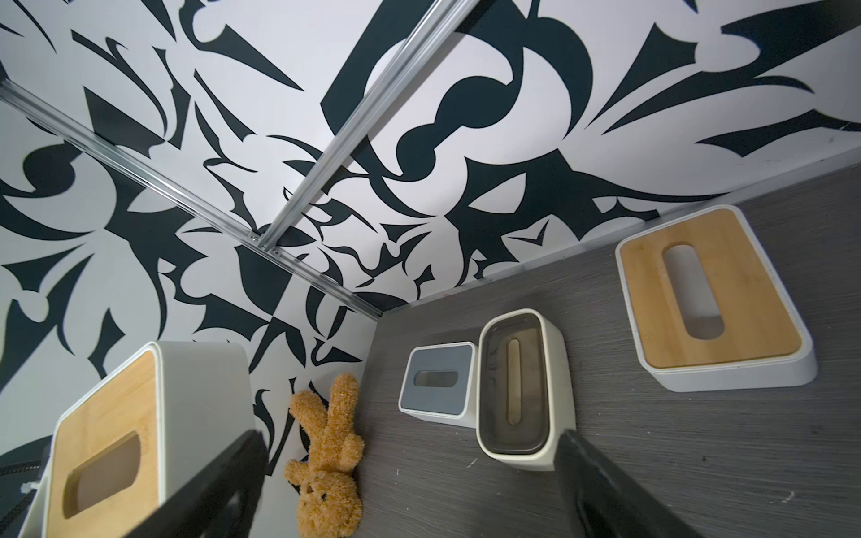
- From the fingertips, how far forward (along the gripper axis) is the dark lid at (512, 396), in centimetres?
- 24.5 cm
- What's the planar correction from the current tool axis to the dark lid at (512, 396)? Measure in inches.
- 5.3 in to the right, 9.8 in down
